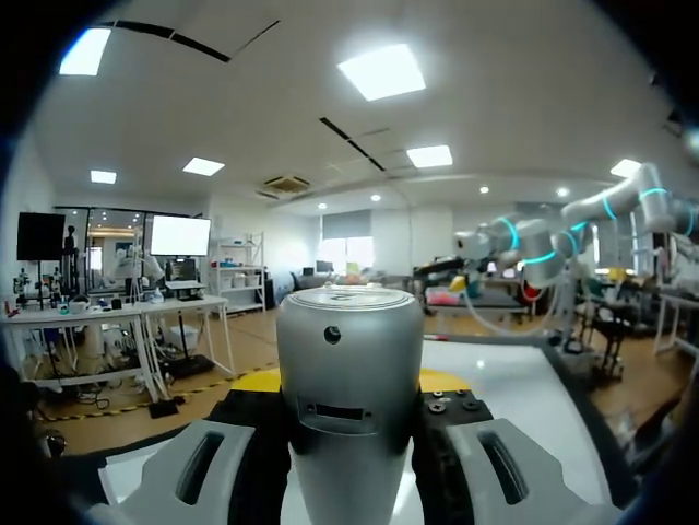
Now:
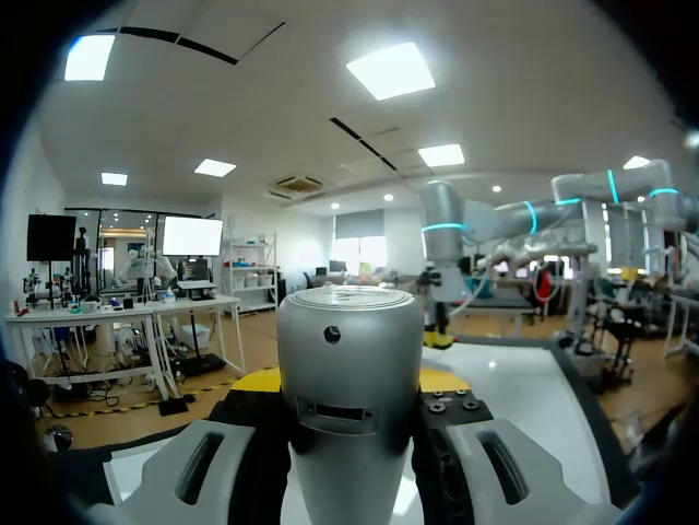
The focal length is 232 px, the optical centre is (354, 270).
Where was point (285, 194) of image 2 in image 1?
[272, 193]
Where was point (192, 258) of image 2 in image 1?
[180, 258]
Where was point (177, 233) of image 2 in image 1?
[165, 232]
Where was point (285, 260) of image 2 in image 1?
[272, 261]
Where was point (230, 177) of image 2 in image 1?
[219, 176]
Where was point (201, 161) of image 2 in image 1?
[189, 160]
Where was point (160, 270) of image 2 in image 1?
[147, 270]
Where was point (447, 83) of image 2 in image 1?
[438, 86]
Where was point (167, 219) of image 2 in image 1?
[155, 218]
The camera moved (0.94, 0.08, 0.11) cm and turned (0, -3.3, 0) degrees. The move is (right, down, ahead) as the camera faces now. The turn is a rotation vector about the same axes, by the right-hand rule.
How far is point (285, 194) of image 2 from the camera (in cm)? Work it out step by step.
Match in image 1: (272, 193)
Lens distortion: too large to triangulate
Depth by eye ≈ 466.2 cm
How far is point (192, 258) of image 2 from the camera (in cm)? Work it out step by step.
Match in image 1: (180, 258)
Lens distortion: too large to triangulate
Depth by eye ≈ 182.9 cm
